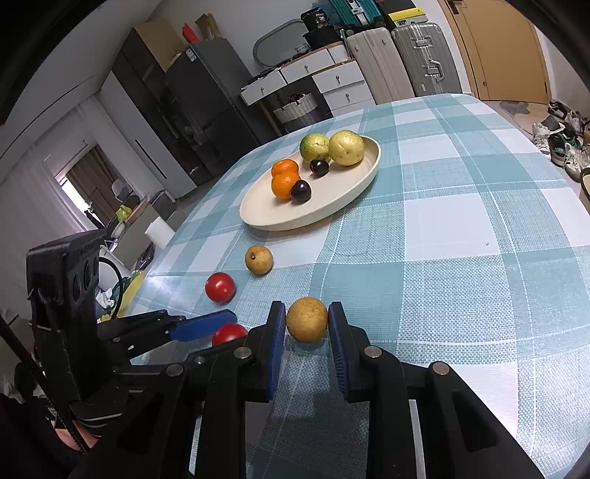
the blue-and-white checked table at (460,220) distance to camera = 0.156m
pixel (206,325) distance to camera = 0.185m
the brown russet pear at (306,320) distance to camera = 0.123m
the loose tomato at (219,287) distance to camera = 0.217m
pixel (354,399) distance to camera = 0.065m
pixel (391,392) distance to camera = 0.056m
